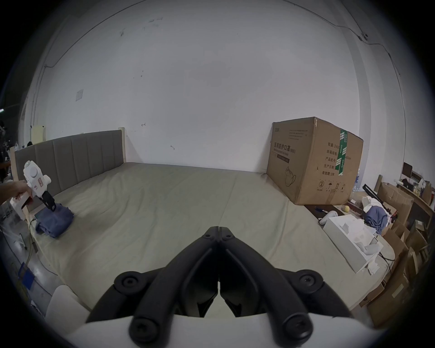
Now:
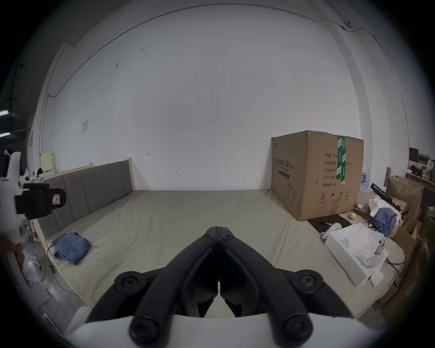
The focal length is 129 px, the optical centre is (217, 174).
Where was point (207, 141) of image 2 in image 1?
[207, 117]
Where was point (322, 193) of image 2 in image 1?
[321, 180]
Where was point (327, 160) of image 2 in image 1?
[329, 149]
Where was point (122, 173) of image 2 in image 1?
[114, 143]
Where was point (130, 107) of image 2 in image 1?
[130, 76]
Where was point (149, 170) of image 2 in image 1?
[142, 142]
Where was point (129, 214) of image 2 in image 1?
[119, 184]
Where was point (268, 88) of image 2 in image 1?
[276, 74]
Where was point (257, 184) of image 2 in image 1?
[253, 167]
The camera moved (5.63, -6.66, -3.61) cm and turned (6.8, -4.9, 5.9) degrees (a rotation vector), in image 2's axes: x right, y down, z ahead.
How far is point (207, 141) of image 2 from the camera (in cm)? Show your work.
Match in image 1: (207, 117)
Lens distortion: small
Without the rotation = (207, 117) rotated by (-6.8, 4.9, -5.9) degrees = (213, 135)
Parallax in x = 213 - 207 = 6 px, too small to triangulate
Estimated depth ≈ 116.8 cm
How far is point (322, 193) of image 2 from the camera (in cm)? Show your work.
Match in image 1: (321, 180)
Lens distortion: too large to triangulate
Estimated depth ≈ 56.0 cm
